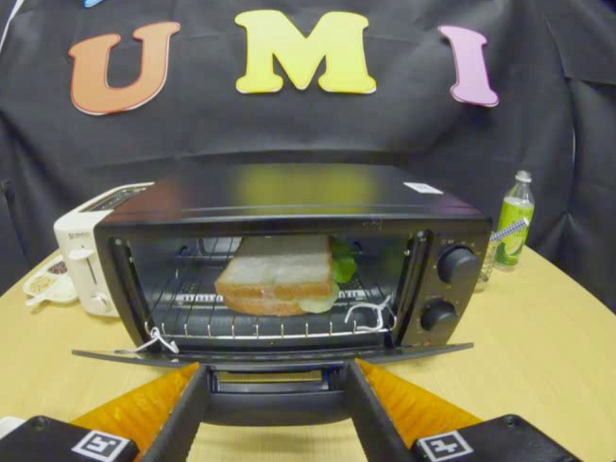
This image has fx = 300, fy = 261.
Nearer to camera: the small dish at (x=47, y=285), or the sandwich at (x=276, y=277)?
The sandwich.
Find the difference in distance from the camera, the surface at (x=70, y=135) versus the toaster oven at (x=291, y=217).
Roughly 374 mm.
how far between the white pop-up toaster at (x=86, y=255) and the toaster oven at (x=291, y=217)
Roughly 239 mm.
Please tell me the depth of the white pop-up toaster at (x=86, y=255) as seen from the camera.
Roughly 263 mm.
